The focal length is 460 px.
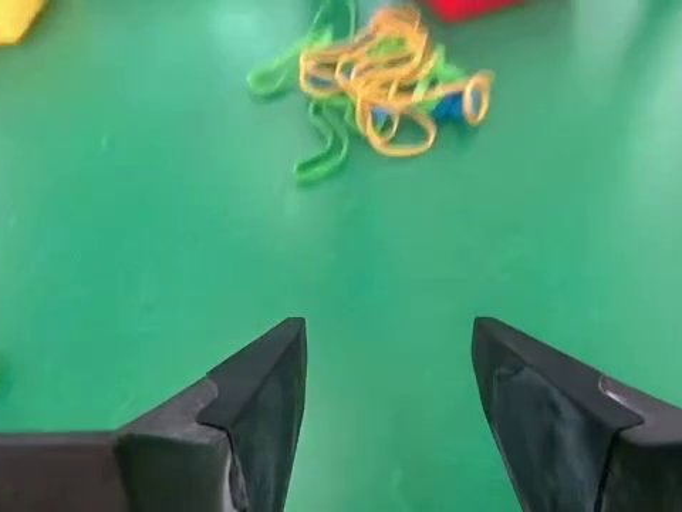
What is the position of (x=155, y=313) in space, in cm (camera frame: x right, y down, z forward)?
(-9.1, 2.8, 22.7)

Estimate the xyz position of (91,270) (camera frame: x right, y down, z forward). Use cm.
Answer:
(-13.3, 0.8, 24.6)

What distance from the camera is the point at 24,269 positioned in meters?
0.250

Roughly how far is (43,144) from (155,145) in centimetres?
8.1

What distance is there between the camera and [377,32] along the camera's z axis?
0.330m

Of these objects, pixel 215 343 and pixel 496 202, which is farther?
pixel 496 202

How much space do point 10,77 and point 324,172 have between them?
0.279 metres

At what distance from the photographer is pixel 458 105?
280mm

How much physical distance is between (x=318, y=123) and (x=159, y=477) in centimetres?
27.7

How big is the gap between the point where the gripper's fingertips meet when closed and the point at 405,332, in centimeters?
10.4

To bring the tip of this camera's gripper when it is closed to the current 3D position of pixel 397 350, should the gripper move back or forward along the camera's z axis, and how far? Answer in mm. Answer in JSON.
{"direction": "forward", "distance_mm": 97}

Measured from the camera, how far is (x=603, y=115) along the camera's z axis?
0.935 feet

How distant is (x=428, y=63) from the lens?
0.299 meters

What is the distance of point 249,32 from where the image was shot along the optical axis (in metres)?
0.371

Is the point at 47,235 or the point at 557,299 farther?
the point at 47,235

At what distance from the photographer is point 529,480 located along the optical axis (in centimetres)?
7.9

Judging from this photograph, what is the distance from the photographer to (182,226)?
0.259 m

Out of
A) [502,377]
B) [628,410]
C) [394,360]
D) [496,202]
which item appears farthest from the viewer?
[496,202]

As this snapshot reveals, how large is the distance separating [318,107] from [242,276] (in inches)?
5.32

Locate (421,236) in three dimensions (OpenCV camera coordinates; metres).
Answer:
(0.042, -0.010, 0.242)

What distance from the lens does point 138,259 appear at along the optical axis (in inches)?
9.75

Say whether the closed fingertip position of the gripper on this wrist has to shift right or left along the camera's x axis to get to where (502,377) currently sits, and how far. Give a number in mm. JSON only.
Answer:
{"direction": "right", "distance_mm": 20}

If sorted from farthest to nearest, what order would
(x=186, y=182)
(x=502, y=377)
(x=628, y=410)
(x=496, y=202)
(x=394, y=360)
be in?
(x=186, y=182)
(x=496, y=202)
(x=394, y=360)
(x=502, y=377)
(x=628, y=410)

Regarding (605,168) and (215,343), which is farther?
(605,168)

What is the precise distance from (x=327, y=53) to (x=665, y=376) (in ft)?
0.897

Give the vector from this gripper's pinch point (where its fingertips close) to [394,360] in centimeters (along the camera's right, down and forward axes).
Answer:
(1.2, 2.6, 9.4)

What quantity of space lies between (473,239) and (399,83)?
4.74 inches
